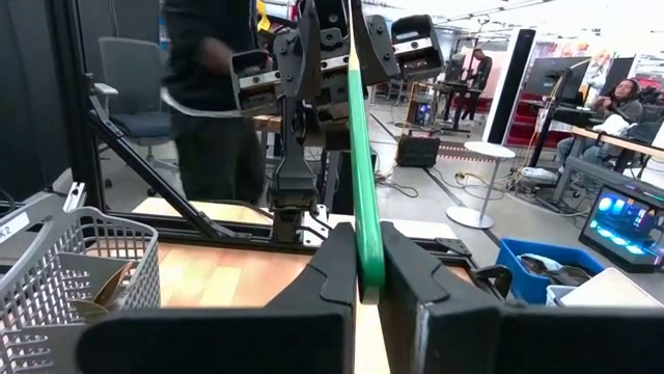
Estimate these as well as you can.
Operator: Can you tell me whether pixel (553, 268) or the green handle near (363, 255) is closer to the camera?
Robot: The green handle near (363, 255)
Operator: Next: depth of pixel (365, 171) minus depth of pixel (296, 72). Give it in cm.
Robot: -17.7 cm
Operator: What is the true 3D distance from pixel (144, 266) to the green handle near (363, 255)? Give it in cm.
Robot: 37.4 cm
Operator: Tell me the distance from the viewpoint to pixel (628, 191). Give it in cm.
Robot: 251.6 cm
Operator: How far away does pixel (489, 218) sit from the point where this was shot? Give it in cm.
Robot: 300.2 cm
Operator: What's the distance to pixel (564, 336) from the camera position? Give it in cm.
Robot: 3.4 cm
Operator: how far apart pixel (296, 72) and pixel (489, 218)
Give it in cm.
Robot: 310.7 cm
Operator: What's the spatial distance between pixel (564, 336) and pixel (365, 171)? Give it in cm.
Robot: 7.2 cm
